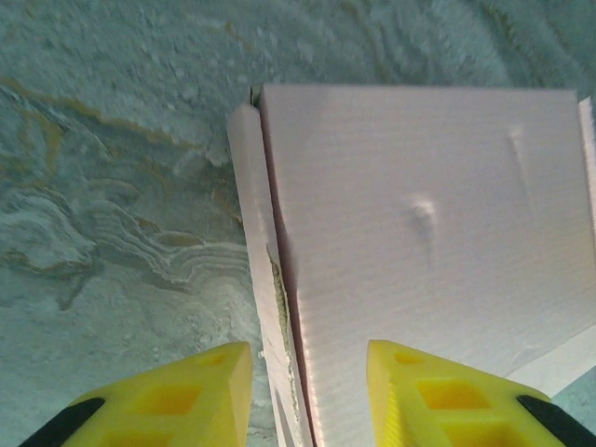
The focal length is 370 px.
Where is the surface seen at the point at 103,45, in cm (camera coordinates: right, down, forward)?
(-6.9, -6.2, 12.5)

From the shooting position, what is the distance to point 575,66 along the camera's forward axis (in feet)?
0.87

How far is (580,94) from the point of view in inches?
10.57

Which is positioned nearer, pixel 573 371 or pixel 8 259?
pixel 8 259

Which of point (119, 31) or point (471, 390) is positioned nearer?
point (471, 390)

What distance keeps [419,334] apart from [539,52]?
8.72 inches

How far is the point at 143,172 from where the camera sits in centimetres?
13.0

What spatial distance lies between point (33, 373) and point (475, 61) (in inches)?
10.10

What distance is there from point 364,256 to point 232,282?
2.09 inches

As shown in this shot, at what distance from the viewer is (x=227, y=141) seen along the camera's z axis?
145 mm

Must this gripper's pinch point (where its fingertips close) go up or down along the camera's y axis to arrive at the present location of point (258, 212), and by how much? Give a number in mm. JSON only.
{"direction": "up", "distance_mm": 39}

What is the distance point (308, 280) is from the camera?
0.12m

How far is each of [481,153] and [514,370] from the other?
0.10 metres

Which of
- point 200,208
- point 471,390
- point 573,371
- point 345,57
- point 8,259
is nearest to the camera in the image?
point 471,390

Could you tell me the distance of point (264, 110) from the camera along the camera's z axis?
11.6 cm

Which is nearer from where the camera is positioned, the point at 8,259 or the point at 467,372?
the point at 467,372

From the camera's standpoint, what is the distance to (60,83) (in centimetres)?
11.9

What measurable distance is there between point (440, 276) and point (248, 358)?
0.305ft

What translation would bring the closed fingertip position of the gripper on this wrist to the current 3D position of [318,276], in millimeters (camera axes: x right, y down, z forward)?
(4, -18, 29)

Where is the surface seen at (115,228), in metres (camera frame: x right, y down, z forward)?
(-0.065, 0.002, 0.126)

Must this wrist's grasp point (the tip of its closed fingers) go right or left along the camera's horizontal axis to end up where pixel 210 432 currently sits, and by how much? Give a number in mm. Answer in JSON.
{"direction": "left", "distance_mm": 16}

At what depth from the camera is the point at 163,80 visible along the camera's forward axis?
0.439ft

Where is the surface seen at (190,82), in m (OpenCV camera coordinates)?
(-0.043, -0.054, 0.138)

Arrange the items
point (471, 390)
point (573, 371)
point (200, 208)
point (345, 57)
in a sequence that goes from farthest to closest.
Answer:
point (573, 371) → point (345, 57) → point (200, 208) → point (471, 390)

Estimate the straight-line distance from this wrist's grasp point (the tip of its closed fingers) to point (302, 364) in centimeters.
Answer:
3.0

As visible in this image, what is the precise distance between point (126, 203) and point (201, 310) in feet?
0.16

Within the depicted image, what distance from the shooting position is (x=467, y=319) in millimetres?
157
